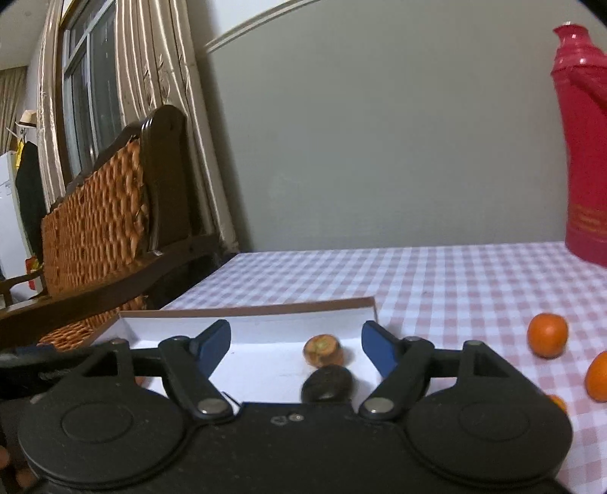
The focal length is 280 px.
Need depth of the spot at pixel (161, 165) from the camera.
about 55.8 centimetres
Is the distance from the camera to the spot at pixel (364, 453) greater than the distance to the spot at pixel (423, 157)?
nope
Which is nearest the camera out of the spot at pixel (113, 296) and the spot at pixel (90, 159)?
the spot at pixel (113, 296)
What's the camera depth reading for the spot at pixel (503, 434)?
about 3.8 centimetres
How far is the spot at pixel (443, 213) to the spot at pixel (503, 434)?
about 49.1 centimetres
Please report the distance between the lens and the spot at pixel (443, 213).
about 46.0 centimetres
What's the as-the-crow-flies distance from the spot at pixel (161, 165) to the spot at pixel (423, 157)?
about 53.9 centimetres
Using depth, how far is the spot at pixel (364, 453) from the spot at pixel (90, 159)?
about 206.3 centimetres
